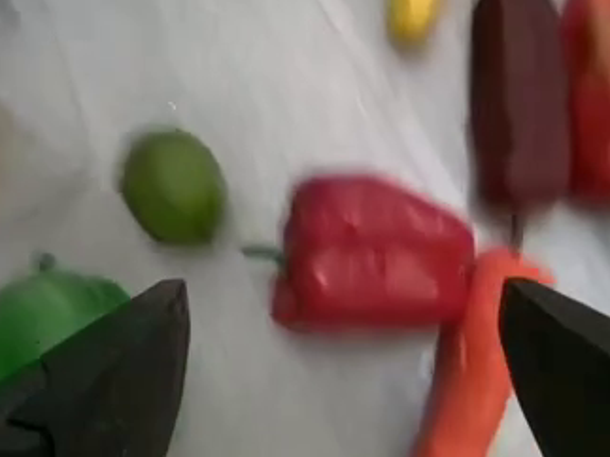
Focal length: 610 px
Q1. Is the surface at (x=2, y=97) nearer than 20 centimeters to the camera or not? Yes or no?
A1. No

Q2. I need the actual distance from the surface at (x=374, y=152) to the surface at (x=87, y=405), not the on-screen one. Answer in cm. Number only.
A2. 24.0

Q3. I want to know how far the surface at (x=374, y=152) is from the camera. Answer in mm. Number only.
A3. 294

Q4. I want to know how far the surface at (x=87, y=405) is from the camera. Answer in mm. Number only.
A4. 67

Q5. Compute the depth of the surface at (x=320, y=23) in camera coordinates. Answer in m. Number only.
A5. 0.311

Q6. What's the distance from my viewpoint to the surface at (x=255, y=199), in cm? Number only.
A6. 29.4

